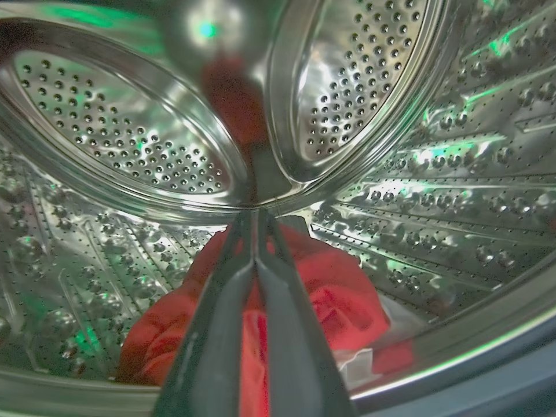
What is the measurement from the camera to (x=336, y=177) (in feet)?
1.304

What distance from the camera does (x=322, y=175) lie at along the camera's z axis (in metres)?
0.399

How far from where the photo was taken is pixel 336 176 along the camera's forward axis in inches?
15.67

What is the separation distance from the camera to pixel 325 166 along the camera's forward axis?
0.394m
